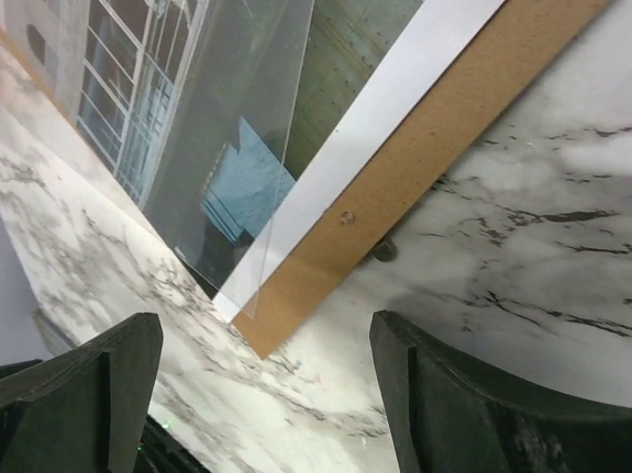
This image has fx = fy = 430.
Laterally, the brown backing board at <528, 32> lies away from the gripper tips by 0.055 metres to the right.
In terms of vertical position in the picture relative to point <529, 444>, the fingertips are further up.
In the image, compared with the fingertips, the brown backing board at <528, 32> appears higher.
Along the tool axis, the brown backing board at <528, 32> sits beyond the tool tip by 0.009 metres.
